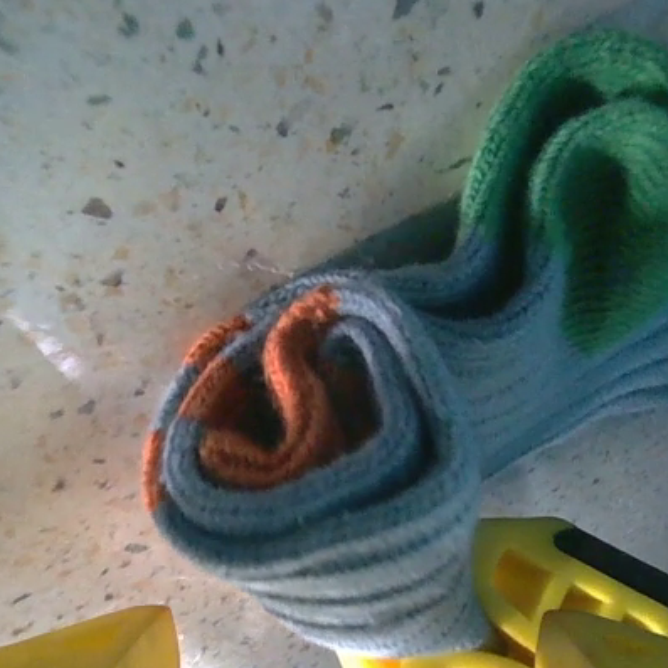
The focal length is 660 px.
Please report the left/right offset of the sock at (x=633, y=244) from the gripper.
A. 4 centimetres to the left
B. 4 centimetres to the right

B

Is the sock at (x=633, y=244) beyond where the jaws end up after a 2 centimetres advance along their pointing direction?
A. No
B. Yes

B

Which one, up or down in the camera frame, makes the tool point straight at the sock at (x=633, y=244)?
A. down
B. up

B

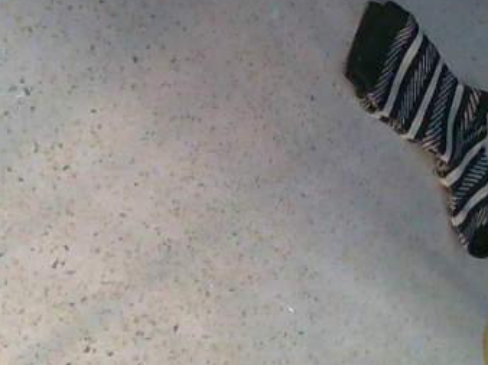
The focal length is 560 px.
Please report the left/right offset of the sock at (x=406, y=85) from the gripper.
A. 16 centimetres to the left
B. 16 centimetres to the right

B

Is the sock at (x=406, y=85) beyond where the jaws end up after a 70 centimetres advance along their pointing direction?
A. No
B. Yes

A

